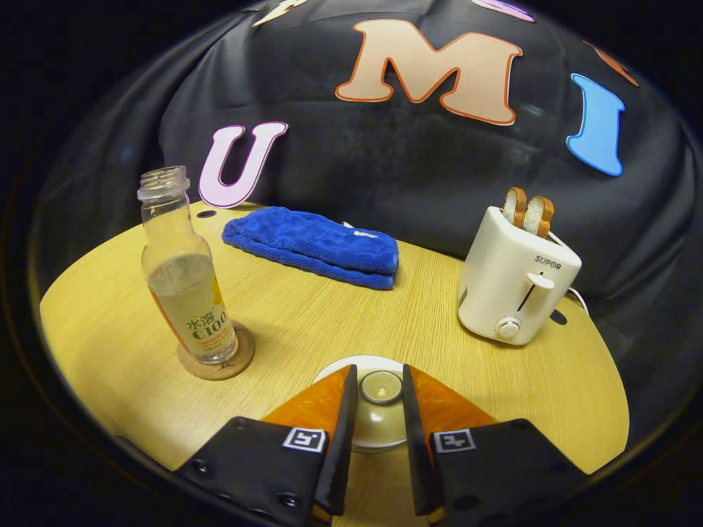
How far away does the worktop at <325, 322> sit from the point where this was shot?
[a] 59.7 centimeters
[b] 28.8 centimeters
[b]
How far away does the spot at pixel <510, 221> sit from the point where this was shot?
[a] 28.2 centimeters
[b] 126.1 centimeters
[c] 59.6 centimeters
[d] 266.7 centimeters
[a]
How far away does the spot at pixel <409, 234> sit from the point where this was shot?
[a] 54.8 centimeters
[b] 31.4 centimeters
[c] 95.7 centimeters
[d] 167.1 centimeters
[a]
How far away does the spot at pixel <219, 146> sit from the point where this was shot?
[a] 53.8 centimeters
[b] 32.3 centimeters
[a]
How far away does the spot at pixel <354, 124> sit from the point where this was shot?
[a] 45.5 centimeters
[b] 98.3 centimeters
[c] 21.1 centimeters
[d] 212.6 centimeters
[a]
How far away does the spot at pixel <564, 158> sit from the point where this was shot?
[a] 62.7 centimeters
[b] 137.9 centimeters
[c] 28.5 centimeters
[c]
